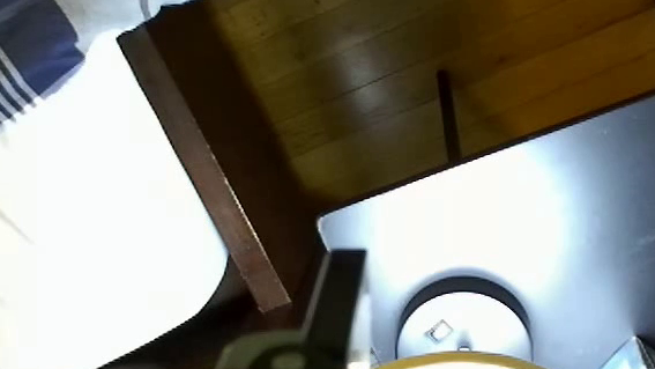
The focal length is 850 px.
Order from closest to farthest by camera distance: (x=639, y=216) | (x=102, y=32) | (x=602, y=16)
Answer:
(x=639, y=216)
(x=102, y=32)
(x=602, y=16)

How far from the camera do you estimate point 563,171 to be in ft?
2.26

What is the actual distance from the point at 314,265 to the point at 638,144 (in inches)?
21.32

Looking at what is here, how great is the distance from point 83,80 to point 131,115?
0.209 ft

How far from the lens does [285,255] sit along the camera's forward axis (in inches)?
40.74

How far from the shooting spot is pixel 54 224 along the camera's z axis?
84.6 centimetres

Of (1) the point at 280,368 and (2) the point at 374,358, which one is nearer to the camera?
(1) the point at 280,368

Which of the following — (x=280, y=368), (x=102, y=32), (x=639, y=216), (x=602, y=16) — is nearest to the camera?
(x=280, y=368)

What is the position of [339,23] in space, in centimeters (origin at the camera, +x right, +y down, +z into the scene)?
(2.1, -25.6, 136.0)

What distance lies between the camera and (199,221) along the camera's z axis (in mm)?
950

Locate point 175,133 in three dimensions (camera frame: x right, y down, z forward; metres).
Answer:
(-0.160, -0.054, 0.931)

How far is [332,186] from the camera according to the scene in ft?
4.84

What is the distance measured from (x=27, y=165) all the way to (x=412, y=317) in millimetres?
382

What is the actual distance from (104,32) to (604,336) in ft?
1.79

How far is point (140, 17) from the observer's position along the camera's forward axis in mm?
863

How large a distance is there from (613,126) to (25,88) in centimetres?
51.0

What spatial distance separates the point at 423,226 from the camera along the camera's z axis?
0.72 m

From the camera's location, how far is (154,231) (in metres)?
0.90

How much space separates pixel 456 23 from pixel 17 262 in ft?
2.50

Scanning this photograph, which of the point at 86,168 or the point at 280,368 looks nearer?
the point at 280,368

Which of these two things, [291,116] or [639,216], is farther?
[291,116]

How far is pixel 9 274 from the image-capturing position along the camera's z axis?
2.800 feet

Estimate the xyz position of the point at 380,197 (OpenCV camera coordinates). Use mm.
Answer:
(46, 11, 719)
